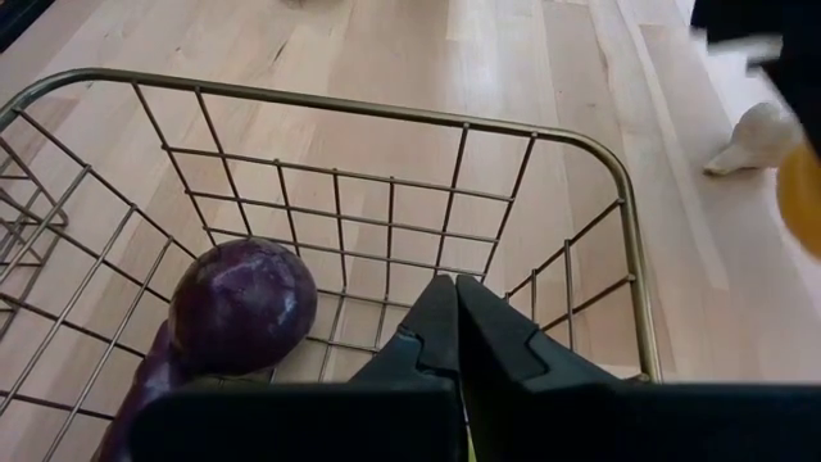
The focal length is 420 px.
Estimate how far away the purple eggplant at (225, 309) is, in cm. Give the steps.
Real span ≈ 6.6 cm
Endpoints: (169, 319), (316, 294)
Span in pixels = √((316 - 169)² + (319 - 294)²) = 149 px
Distance = focal length · real span / span in pixels = 420 · 6.6 / 149 = 18.6 cm
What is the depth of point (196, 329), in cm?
18.3
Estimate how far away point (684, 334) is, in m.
0.238
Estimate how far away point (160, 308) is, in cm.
23.6
